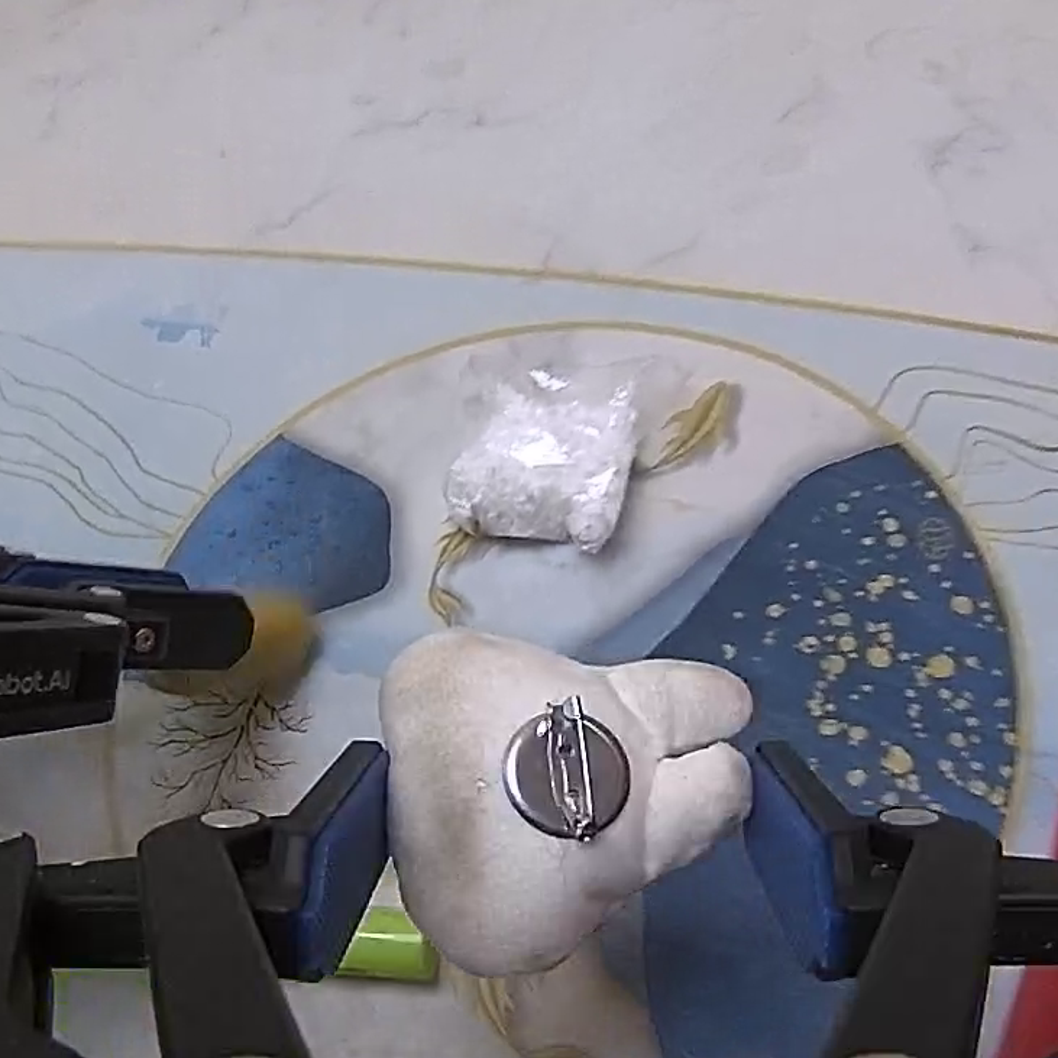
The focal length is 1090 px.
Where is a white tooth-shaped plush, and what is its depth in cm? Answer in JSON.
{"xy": [510, 898], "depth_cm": 13.1}
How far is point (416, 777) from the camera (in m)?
0.136
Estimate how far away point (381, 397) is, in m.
0.344
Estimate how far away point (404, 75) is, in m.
0.461
